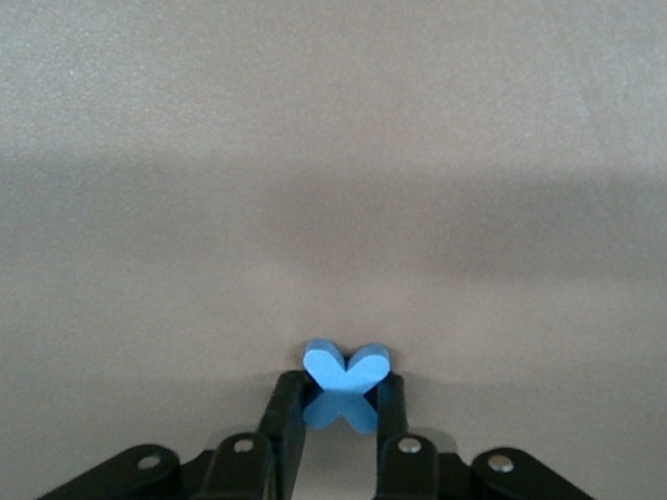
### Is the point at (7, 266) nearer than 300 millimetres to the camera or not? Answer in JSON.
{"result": true}

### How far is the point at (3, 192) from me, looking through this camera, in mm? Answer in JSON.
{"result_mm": 153}

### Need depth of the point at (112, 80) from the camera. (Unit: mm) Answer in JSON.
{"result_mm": 146}

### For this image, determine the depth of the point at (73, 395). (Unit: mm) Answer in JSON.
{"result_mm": 165}

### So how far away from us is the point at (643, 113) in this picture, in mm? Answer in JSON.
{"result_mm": 141}

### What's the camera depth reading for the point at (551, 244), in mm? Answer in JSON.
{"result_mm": 150}

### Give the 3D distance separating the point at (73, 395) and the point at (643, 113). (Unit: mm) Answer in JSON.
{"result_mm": 185}

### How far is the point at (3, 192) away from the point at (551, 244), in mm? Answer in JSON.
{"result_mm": 156}

